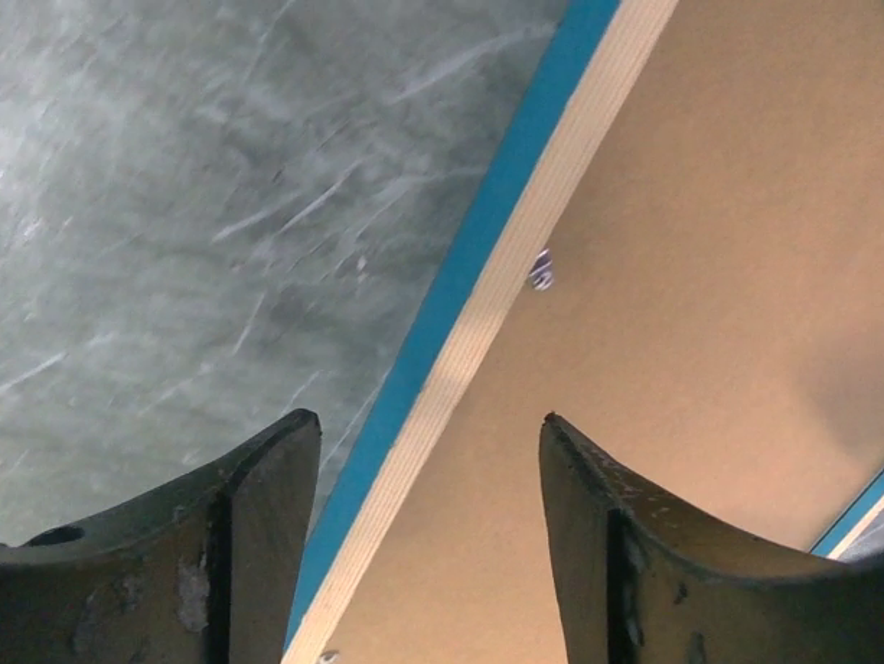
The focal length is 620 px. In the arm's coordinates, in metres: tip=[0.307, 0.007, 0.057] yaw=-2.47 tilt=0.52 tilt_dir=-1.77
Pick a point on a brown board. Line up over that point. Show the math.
Brown board: pixel (799, 266)
Going straight down, the gripper lands at: (368, 328)
Gap right in the image ~ 0.161 m
Gap up in the image ~ -0.002 m
Image right, in the arm's axes = (cos(yaw), sin(yaw)) = (cos(-2.47), sin(-2.47)) = (-0.783, -0.622)
Image up, in the arm's axes = (-sin(yaw), cos(yaw)) = (0.622, -0.783)
Move = gap right * image right + gap up * image up = 0.161 * (-0.783, -0.622) + (-0.002) * (0.622, -0.783) = (-0.127, -0.099) m
New position = tip + move = (0.307, 0.007) + (-0.127, -0.099) = (0.180, -0.092) m
Distance to move = sqrt((-0.127)**2 + (-0.099)**2) = 0.161 m
Lined up to begin with (within 0.02 m)? 0.161 >= 0.02, so no
